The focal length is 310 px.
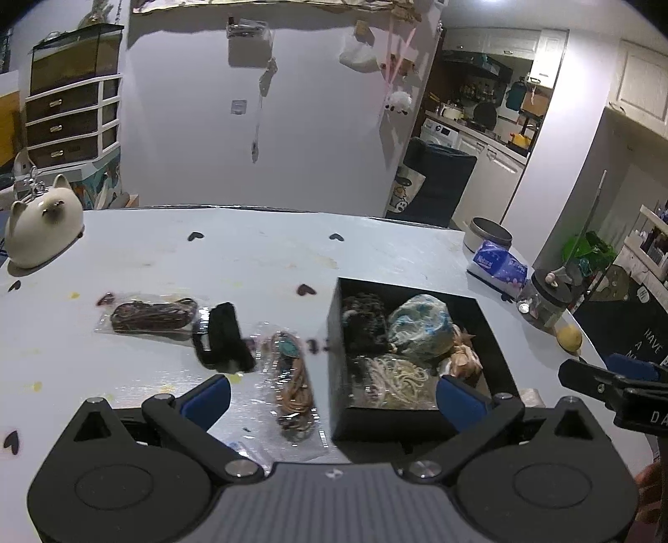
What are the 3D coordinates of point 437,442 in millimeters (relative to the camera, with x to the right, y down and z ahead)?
(114, 150, 303)

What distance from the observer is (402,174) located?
4.216ft

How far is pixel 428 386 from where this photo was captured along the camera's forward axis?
1.076ft

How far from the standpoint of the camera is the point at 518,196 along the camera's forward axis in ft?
5.678

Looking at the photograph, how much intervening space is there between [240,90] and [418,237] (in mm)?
829

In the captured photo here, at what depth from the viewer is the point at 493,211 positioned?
78.58 inches

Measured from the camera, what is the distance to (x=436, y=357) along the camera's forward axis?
1.207ft

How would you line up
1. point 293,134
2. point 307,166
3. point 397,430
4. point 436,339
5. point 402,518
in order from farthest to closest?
point 307,166 → point 293,134 → point 436,339 → point 397,430 → point 402,518

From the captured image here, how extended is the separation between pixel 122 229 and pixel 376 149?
99.6 centimetres

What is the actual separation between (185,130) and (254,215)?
706 mm

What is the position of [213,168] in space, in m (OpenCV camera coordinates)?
(-0.462, -0.529, 1.058)

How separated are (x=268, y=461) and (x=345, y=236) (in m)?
0.436

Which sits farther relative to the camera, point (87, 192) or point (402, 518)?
point (87, 192)

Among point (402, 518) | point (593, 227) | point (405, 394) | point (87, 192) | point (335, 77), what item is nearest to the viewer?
point (402, 518)

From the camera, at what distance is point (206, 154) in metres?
1.015

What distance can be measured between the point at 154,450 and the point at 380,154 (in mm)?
1289

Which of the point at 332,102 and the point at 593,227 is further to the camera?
the point at 593,227

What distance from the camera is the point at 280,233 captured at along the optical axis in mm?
551

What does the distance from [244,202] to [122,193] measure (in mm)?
540

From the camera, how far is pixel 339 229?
605mm

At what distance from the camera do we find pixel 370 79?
91.9 cm

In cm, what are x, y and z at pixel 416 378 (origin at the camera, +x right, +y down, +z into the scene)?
(9.1, 7.9, 32.5)

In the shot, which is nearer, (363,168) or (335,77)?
(335,77)
